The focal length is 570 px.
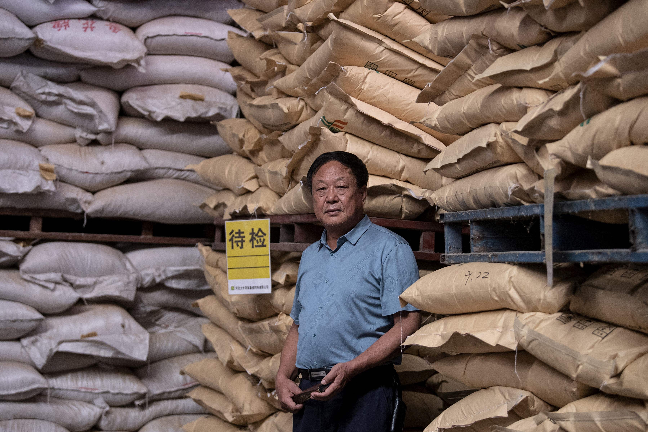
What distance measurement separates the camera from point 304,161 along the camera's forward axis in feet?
10.1

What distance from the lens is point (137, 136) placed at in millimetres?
4656

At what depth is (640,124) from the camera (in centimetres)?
143

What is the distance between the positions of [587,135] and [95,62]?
12.4 feet

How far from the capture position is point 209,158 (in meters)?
4.95

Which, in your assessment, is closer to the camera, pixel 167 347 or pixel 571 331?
pixel 571 331

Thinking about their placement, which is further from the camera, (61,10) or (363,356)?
(61,10)

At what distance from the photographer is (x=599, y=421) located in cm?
152

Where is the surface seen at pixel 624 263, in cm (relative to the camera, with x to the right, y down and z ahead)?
(90, 14, 170)

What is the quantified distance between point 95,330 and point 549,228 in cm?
350

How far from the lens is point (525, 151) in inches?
74.0

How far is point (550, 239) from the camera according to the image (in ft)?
5.33

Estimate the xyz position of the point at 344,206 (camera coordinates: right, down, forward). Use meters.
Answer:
(0.09, -0.04, 2.49)

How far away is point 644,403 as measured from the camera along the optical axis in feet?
4.89

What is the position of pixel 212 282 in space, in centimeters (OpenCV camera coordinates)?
(-79, 47, 402)

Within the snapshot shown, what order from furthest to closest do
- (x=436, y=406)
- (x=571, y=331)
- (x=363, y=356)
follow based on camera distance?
(x=436, y=406), (x=363, y=356), (x=571, y=331)

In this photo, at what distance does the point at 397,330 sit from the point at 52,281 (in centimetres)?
290

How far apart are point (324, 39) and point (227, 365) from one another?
2163 mm

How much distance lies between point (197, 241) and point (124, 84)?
1402 millimetres

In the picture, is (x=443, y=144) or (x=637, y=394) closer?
(x=637, y=394)

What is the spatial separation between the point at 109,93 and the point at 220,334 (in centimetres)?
212

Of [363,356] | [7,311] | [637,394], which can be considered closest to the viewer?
[637,394]

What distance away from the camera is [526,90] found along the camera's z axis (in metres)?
1.90
